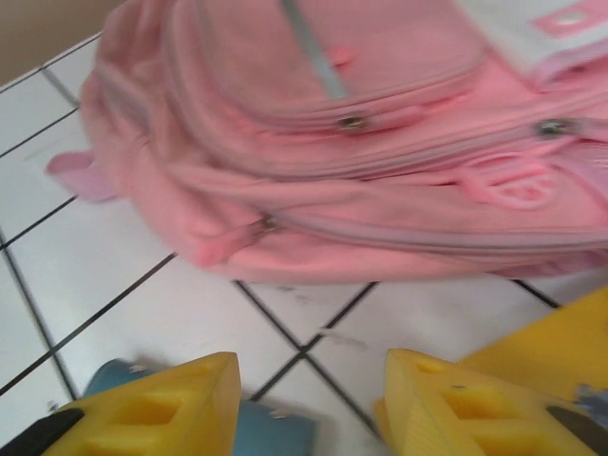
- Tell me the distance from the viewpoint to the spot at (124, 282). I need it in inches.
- Approximately 8.7 inches.
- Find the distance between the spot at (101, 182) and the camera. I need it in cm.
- Approximately 26.0 centimetres.
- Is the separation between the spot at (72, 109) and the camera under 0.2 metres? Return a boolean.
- False
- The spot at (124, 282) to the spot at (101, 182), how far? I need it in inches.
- Approximately 3.3 inches.
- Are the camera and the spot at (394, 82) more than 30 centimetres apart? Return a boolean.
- False
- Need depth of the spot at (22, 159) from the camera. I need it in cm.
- Approximately 30.2 centimetres.
